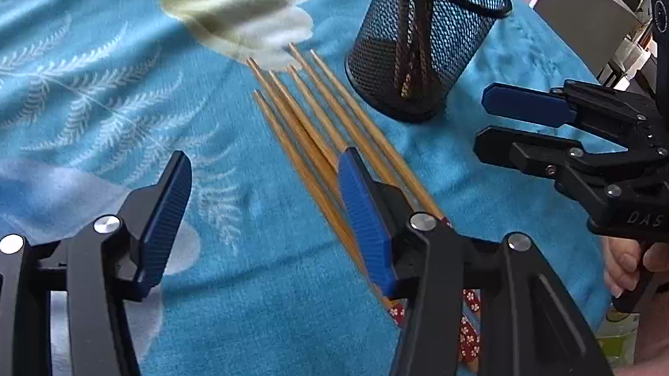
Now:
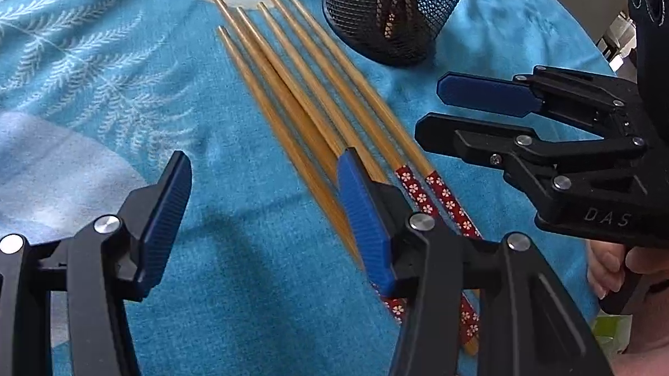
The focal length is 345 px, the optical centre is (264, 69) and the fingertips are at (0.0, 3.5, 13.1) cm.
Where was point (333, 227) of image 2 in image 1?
[357, 267]
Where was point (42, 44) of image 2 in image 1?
[89, 103]
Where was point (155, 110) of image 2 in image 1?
[201, 169]
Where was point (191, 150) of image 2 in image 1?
[236, 205]
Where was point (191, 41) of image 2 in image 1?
[230, 103]
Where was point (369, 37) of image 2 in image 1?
[387, 97]
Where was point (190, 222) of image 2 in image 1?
[239, 267]
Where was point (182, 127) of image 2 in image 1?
[227, 185]
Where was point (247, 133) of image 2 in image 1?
[284, 189]
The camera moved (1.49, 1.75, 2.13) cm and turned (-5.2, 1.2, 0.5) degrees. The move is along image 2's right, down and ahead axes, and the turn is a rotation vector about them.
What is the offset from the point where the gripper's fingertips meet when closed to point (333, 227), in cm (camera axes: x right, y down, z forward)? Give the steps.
Same point in image 1: (357, 267)
Lens distortion: too large to triangulate
Estimated depth ≈ 13.1 cm
Right of the camera ≈ 2.9 cm
Down from the camera ≈ 6.6 cm
From the fingertips = (right, down, depth) − fingertips = (2.9, 6.6, 13.1) − (0.0, 3.5, 13.1) = (2.9, 3.1, 0.0) cm
Would the fingertips close on that exact spot? no
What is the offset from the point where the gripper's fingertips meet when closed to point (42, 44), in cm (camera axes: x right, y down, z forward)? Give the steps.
Same point in image 1: (89, 103)
Lens distortion: too large to triangulate
Estimated depth ≈ 15.8 cm
Right of the camera ≈ -12.0 cm
Down from the camera ≈ -1.4 cm
From the fingertips = (right, down, depth) − fingertips = (-12.0, -1.4, 15.8) − (0.0, 3.5, 13.1) = (-12.0, -4.9, 2.7) cm
Would the fingertips close on that exact spot? no
